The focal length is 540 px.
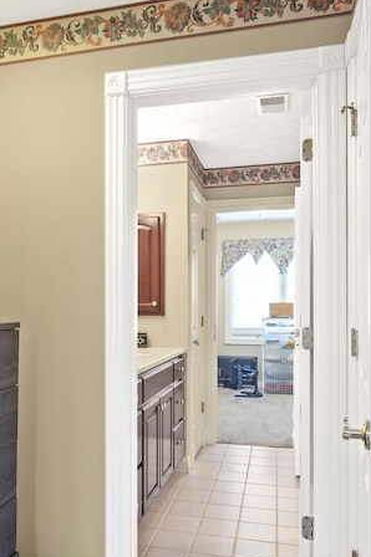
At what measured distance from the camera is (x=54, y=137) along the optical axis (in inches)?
94.0

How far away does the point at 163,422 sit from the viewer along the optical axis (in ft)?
11.5

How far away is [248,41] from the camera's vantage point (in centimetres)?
224

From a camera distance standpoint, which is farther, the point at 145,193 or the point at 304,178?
the point at 145,193

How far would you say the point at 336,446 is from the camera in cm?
213

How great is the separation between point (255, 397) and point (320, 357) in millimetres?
6107

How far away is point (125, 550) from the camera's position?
2.25 meters

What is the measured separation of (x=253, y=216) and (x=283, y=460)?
179 inches

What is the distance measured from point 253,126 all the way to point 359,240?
239 centimetres

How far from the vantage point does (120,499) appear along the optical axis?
2.26 metres

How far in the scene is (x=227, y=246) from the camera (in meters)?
9.00

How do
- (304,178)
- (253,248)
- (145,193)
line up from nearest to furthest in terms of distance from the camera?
1. (304,178)
2. (145,193)
3. (253,248)

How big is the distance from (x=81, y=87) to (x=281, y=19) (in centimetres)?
86

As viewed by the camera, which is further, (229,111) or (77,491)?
(229,111)

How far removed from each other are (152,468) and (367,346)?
2.19m

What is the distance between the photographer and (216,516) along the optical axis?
3343 millimetres

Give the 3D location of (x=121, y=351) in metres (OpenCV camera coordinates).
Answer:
(-0.28, 0.31, 2.27)

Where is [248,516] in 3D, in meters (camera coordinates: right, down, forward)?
(0.38, 1.48, 3.36)

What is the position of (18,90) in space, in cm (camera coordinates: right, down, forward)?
(-76, -85, 243)

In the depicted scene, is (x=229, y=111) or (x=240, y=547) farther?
(x=229, y=111)

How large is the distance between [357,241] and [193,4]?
124 centimetres

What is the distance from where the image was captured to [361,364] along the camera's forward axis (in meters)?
1.69

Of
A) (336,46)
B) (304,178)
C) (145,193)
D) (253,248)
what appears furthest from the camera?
(253,248)
